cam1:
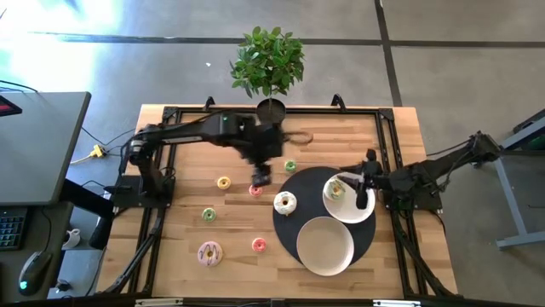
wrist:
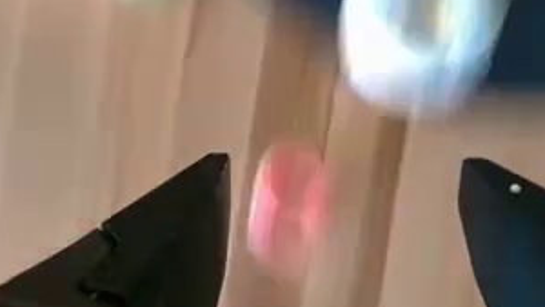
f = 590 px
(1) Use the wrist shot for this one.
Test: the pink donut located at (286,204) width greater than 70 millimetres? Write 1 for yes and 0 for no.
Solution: 0
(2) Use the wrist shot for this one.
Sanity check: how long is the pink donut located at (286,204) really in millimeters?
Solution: It's 76 millimetres long.
